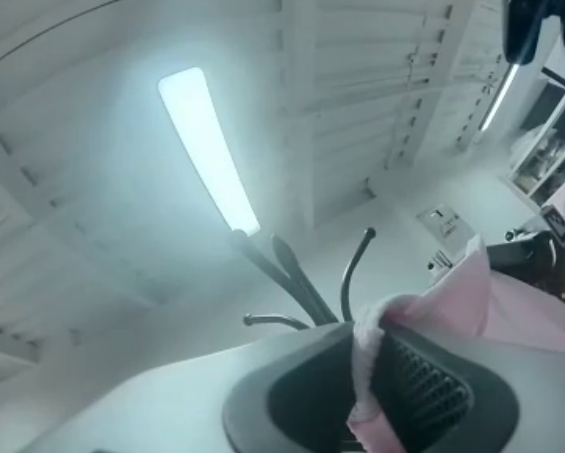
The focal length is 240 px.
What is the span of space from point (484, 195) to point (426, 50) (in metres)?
1.962

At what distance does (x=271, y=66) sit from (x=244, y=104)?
0.276 meters

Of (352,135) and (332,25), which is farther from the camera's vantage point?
(352,135)

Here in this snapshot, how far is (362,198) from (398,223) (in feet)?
1.712

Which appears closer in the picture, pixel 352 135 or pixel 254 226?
pixel 254 226

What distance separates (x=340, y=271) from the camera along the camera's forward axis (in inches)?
86.84

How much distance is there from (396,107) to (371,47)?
761 millimetres

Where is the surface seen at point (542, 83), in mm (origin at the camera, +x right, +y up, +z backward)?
(3844, 2218, -1767)

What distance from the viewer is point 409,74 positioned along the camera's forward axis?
156.1 centimetres

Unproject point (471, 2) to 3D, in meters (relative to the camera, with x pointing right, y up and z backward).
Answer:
(1.289, 1.727, -0.919)

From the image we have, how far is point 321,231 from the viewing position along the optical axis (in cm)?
246.1

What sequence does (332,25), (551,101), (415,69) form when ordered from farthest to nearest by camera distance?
1. (551,101)
2. (415,69)
3. (332,25)

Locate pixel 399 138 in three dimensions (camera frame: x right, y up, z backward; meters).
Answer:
(1.251, 0.973, -2.247)

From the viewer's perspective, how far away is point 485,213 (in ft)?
6.839

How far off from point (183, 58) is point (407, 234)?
2379mm

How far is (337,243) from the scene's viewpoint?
235.4 centimetres

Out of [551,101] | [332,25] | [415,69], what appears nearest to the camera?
[332,25]

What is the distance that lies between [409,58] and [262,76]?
123.3 centimetres

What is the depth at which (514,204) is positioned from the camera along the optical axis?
6.786ft

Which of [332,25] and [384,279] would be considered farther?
[384,279]

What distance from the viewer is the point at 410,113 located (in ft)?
6.548

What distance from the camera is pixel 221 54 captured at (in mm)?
1087

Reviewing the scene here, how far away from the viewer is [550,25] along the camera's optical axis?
99.7 cm
